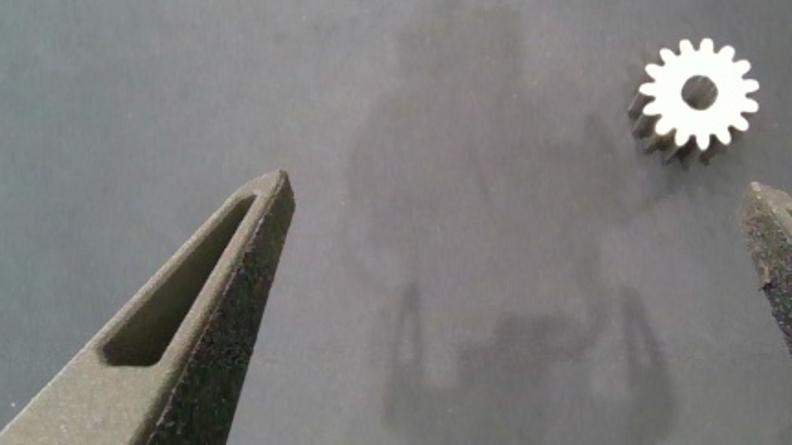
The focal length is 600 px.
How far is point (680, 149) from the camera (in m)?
0.282
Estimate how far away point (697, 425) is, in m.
0.270
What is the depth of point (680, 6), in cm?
29.8
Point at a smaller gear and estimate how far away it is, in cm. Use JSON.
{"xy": [693, 103], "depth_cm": 28.2}
